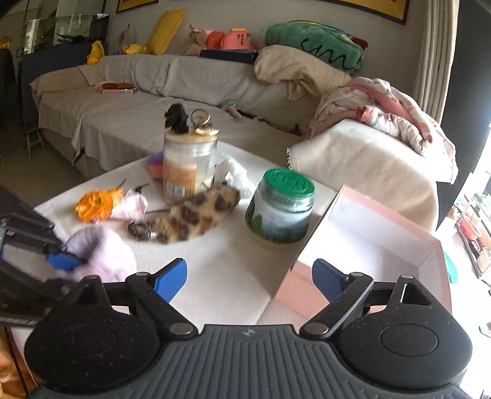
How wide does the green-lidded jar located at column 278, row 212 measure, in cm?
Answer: 7.4
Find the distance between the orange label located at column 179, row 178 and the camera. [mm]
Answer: 295
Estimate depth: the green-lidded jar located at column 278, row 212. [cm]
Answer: 26.4
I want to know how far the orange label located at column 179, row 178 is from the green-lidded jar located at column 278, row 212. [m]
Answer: 0.138
